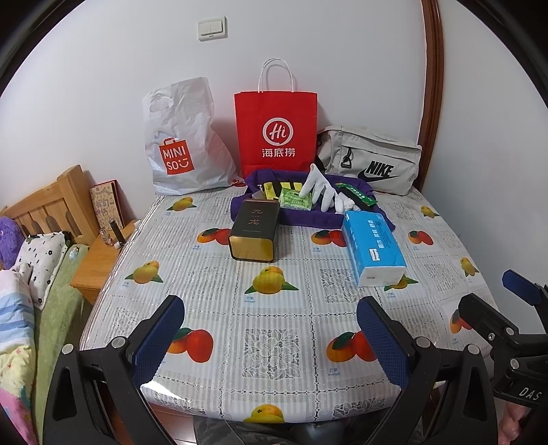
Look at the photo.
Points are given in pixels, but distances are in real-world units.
The vector from the point at x=152, y=396 to the point at x=300, y=339 has a length of 23.6 cm.
Of the two, the point at x=354, y=104 and the point at x=152, y=396, the one nearest the camera is the point at x=152, y=396.
The depth of the point at x=202, y=147 is 47.1 cm.
The image puts the point at x=110, y=257 at a depth of 62.8 cm.
